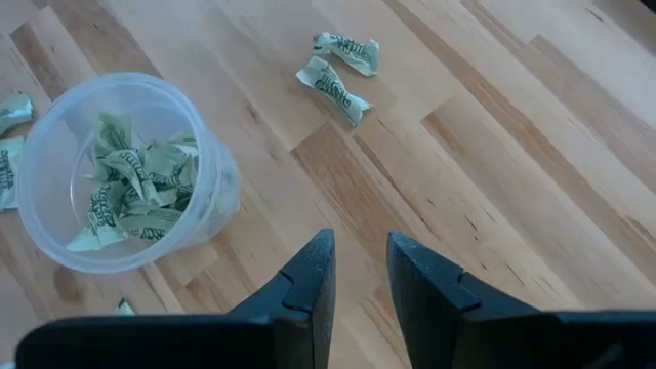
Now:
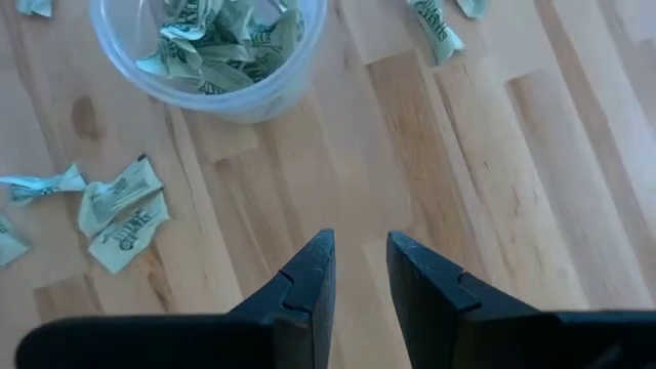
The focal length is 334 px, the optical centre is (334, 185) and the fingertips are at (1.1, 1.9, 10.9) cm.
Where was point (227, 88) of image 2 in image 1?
[163, 228]
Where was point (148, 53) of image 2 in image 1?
[80, 230]
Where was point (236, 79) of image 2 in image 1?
[168, 217]
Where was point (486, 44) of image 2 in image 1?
[393, 93]
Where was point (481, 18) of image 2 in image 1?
[378, 74]
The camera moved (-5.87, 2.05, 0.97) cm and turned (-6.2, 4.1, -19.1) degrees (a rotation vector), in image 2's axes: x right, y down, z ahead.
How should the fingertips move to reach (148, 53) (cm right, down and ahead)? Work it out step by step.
Same point in image 1: (80, 230)
Lens distortion: small
Without the rotation = (80, 230) rotated by (6.2, -4.1, 19.1) degrees = (44, 101)
Shift in x = 44 - 148 = -104 px
Pixels from centre = 44 - 334 = -290 px
Depth = (focal length * move right - pixels from centre * move ahead) / shift = (334 * (-5.87) - (-290) * 0.97) / (-104) = (-1960.58 - (-281.3)) / (-104) = -1679.28 / (-104) = 16.1 cm
Right of the camera ≈ -9.1 cm
Down from the camera ≈ -6.5 cm
From the fingertips = (right, down, depth) - fingertips = (-9.1, -6.5, 16.1) - (1.1, 1.9, 10.9) = (-10.2, -8.4, 5.2) cm
Is that point where the fingertips would close? no
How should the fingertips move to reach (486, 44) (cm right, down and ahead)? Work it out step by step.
Same point in image 1: (393, 93)
Lens distortion: small
Without the rotation = (393, 93) rotated by (6.2, -4.1, 19.1) degrees = (404, 76)
Shift in x = 404 - 486 = -82 px
Pixels from centre = 404 - 334 = 70 px
Depth = (focal length * move right - pixels from centre * move ahead) / shift = (334 * (-5.87) - 70 * 0.97) / (-82) = (-1960.58 - 67.9) / (-82) = -2028.48 / (-82) = 24.7 cm
Right of the camera ≈ 11.5 cm
Down from the camera ≈ -10.6 cm
From the fingertips = (right, down, depth) - fingertips = (11.5, -10.6, 24.7) - (1.1, 1.9, 10.9) = (10.4, -12.5, 13.8) cm
Is that point where the fingertips would close? no
